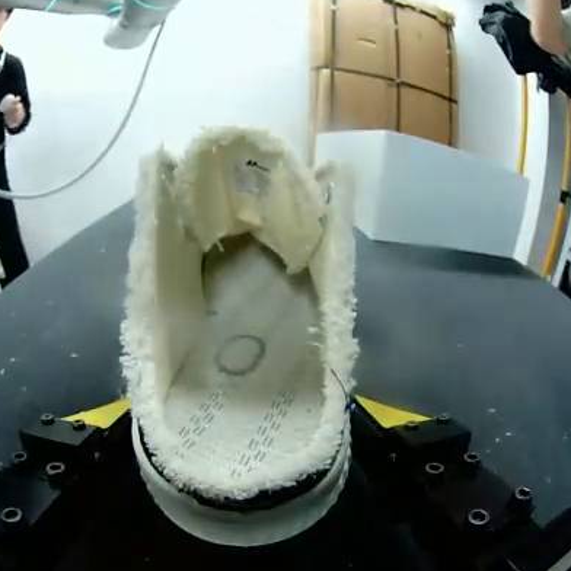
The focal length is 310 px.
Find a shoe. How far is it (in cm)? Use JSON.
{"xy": [239, 348], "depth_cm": 15.0}
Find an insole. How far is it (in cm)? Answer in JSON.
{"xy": [242, 407], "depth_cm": 11.6}
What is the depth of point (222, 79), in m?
1.244
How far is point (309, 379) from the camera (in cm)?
13.0
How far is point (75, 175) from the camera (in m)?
1.427
